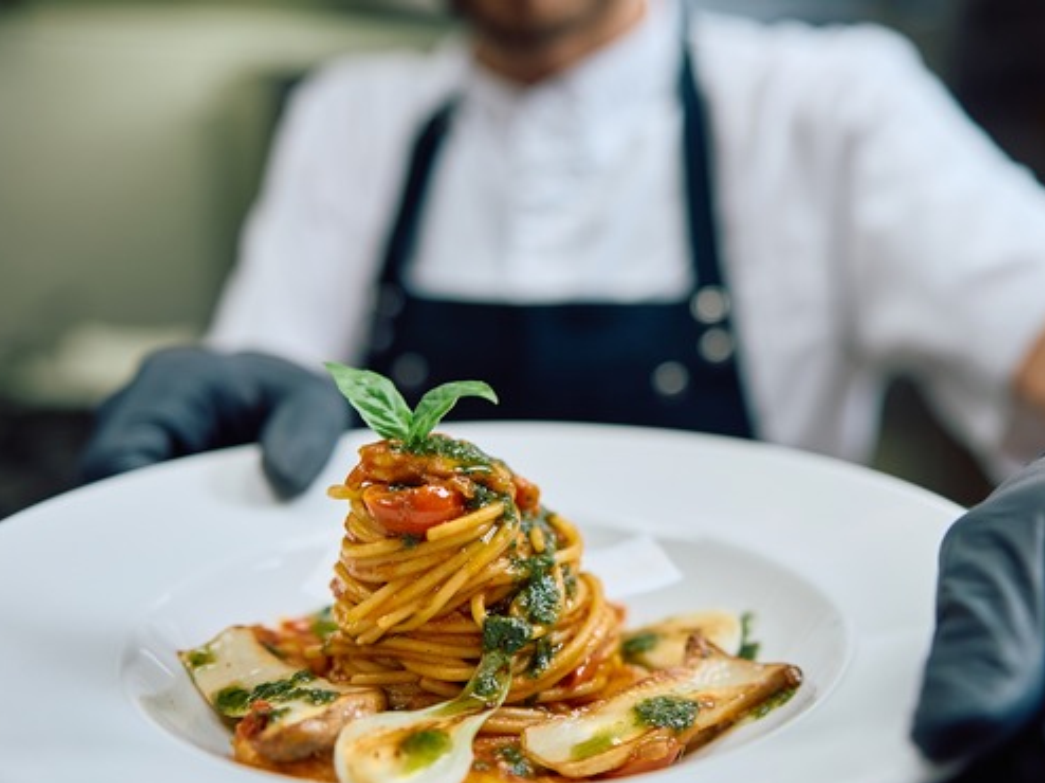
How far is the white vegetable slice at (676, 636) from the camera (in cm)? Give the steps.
Edge pixels: (623, 651), (745, 627)
Physical size ≈ 3.5 cm
Size in the image = sqrt((745 - 623)^2 + (651 - 627)^2) = 124 px
Focal length ≈ 1670 px
Depth = focal length * physical size / size in the image = 1670 * 3.5 / 124 = 47.1 cm
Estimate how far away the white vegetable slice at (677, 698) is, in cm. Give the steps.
Edge pixels: (567, 778), (780, 663)
Physical size ≈ 5.8 cm
Size in the image = sqrt((780 - 567)^2 + (778 - 663)^2) = 242 px
Depth = focal length * physical size / size in the image = 1670 * 5.8 / 242 = 40.0 cm
